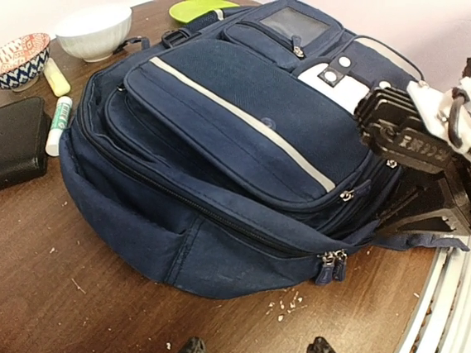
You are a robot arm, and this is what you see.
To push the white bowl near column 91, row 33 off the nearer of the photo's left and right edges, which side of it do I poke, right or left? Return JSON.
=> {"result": "right"}
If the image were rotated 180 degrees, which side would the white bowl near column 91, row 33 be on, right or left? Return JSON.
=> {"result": "right"}
